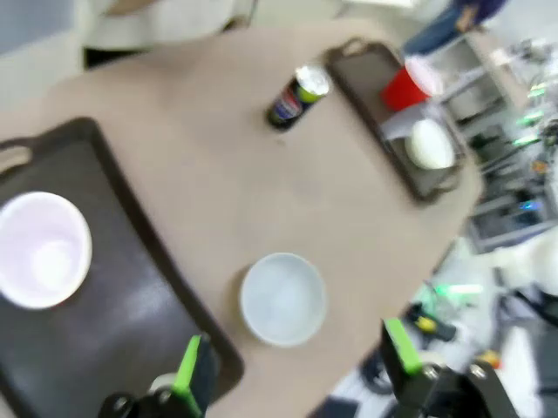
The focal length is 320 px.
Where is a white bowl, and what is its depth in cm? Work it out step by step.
Location: (284, 299)
Opposite edges: (282, 252), (282, 347)
Size in pixels = 347 − 252 = 95 px
Physical size ≈ 11.6 cm
Depth = focal length × physical size / size in pixels = 320 × 11.6 / 95 = 39.1 cm
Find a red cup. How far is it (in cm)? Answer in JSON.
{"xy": [404, 90], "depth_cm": 58.3}
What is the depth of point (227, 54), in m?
0.489
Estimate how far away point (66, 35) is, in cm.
112.7
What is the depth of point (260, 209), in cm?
43.8
